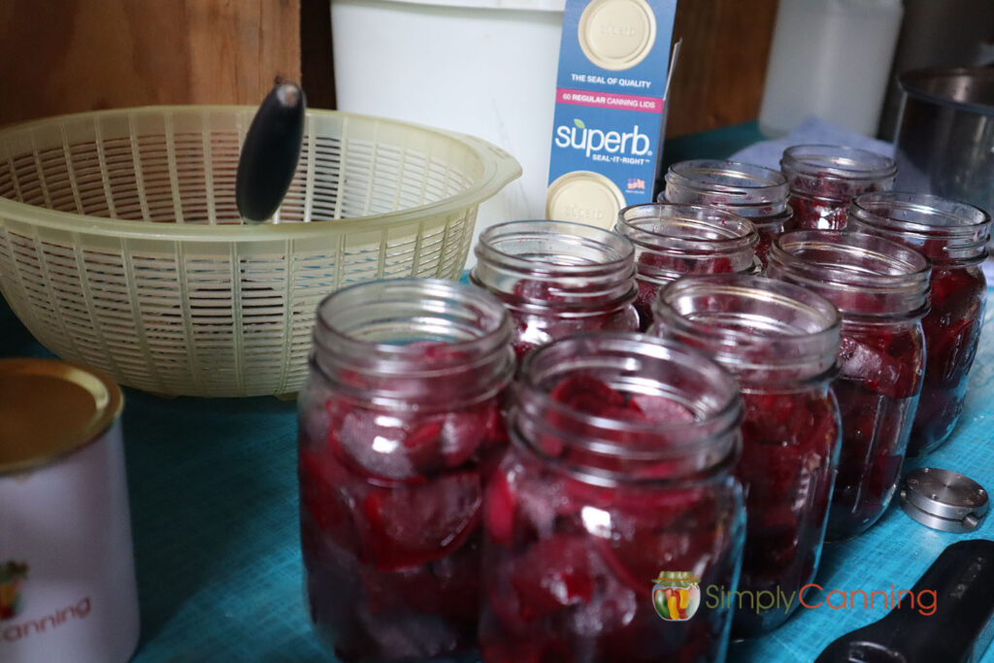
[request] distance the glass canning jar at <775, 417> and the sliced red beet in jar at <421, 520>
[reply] approx. 0.132 metres
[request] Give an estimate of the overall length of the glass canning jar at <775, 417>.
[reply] approx. 0.122 metres
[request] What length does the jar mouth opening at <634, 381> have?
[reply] approx. 0.073 metres
